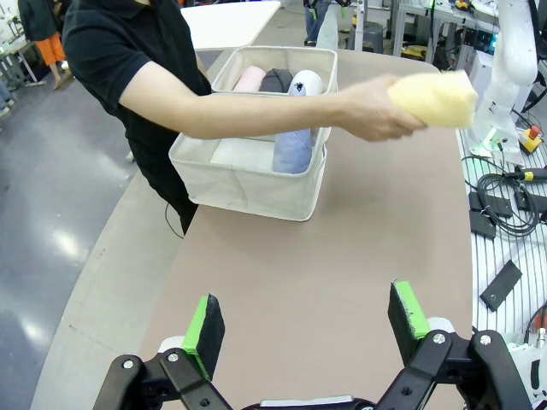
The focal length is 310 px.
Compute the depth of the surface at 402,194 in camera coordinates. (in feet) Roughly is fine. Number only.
2
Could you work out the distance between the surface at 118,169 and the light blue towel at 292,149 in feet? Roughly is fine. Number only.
6
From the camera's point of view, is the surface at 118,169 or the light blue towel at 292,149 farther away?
surface at 118,169
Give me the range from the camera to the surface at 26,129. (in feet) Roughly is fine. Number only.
9
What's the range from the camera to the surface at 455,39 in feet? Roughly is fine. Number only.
7
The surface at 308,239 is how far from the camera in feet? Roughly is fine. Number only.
2
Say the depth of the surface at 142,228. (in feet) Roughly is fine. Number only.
6
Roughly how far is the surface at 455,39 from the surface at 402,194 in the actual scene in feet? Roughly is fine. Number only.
8
